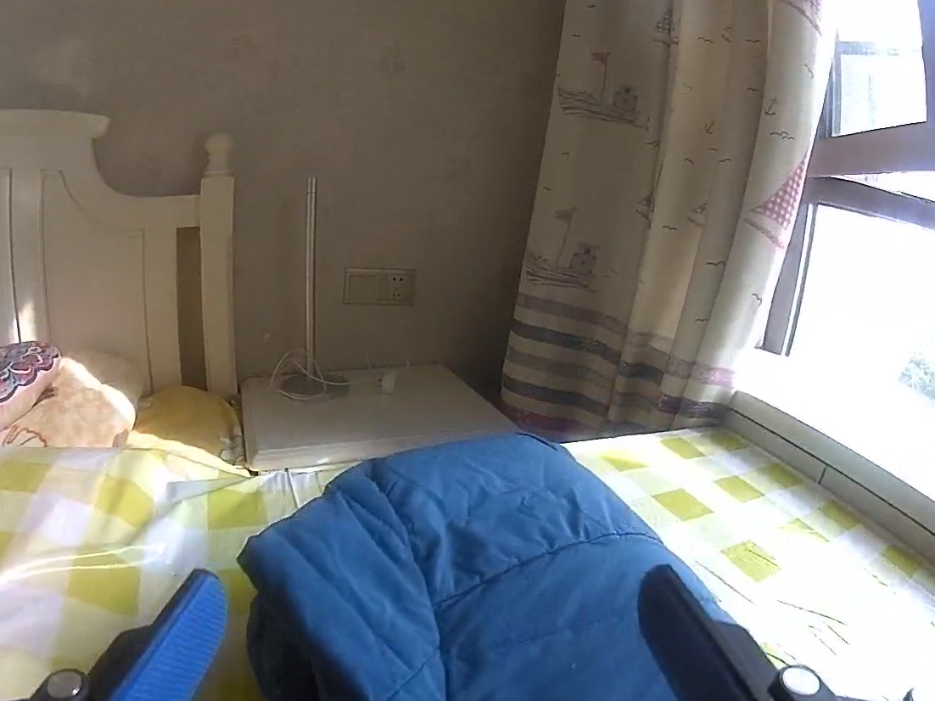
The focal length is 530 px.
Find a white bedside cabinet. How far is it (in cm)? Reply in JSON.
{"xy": [366, 414], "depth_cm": 102.9}
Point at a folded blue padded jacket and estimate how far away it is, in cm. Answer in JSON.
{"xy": [518, 660], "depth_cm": 21.3}
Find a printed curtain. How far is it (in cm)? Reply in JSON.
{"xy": [671, 168], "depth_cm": 76.4}
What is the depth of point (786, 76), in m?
0.497
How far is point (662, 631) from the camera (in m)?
0.095
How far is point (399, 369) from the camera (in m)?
1.262
